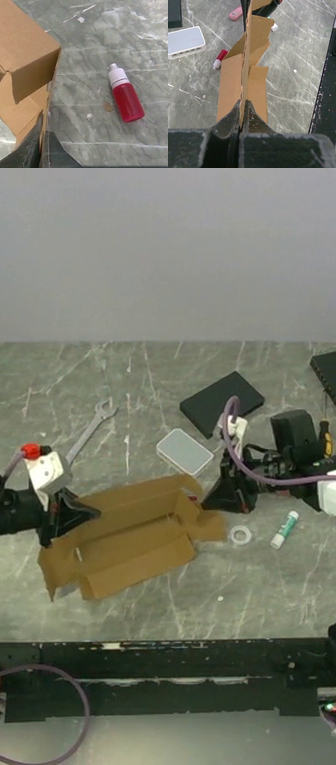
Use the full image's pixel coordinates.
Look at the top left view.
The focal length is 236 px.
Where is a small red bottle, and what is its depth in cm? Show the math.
Pixel: (125, 93)
Endpoints: (111, 64), (135, 120)
Size in the image = sqrt((135 - 111)^2 + (120 - 64)^2) = 61 px
Real size ≈ 6.0 cm
Distance = focal length * real size / size in the image = 236 * 6.0 / 61 = 23.2 cm
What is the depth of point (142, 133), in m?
0.223
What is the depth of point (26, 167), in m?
0.091
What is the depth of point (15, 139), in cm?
27.3
